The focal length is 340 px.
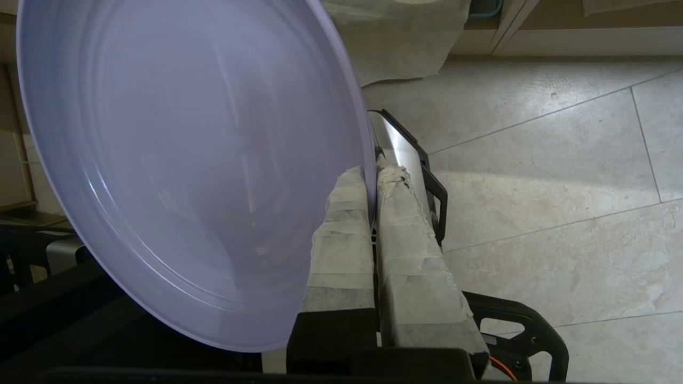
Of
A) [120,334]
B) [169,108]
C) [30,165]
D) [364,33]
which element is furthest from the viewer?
[30,165]

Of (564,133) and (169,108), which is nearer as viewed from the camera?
(169,108)

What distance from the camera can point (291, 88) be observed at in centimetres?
14.6

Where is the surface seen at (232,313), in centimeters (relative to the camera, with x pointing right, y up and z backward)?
(-6.2, -6.6, -19.2)

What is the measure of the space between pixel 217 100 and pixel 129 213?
3.74 inches

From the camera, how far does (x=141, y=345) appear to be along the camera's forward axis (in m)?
0.29

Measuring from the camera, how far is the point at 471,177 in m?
1.09

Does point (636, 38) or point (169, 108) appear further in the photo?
point (636, 38)

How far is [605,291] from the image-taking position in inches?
41.81

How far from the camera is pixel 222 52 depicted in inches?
6.01

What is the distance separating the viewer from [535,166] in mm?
1027

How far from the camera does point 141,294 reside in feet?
0.64

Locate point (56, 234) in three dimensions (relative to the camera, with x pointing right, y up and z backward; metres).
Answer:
(-0.387, -0.054, -0.462)

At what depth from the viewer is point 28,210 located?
1.80 metres

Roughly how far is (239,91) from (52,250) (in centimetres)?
44.7

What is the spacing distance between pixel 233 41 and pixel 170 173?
0.09 m

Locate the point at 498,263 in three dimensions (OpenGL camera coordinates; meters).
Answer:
(0.515, -0.229, -1.145)

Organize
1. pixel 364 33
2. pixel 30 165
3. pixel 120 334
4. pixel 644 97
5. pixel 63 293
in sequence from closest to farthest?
1. pixel 120 334
2. pixel 63 293
3. pixel 364 33
4. pixel 644 97
5. pixel 30 165

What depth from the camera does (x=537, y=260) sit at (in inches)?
43.35

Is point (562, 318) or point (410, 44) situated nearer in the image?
point (410, 44)

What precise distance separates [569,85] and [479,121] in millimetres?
245

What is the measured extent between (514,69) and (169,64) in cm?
102.9

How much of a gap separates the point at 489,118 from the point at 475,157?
0.402ft
